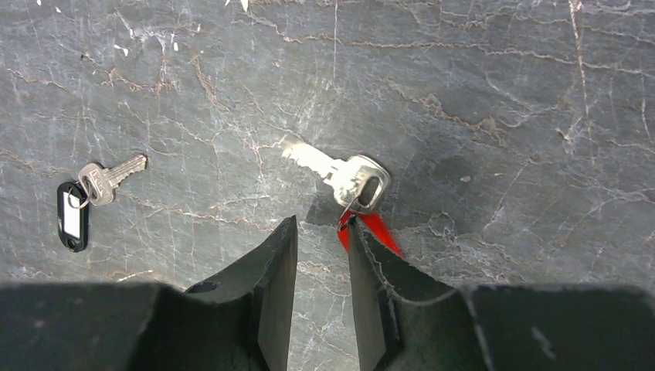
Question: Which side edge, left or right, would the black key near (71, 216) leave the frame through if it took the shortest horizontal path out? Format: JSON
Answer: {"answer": "left"}

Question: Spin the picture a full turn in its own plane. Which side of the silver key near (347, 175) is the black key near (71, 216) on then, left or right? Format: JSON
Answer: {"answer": "left"}

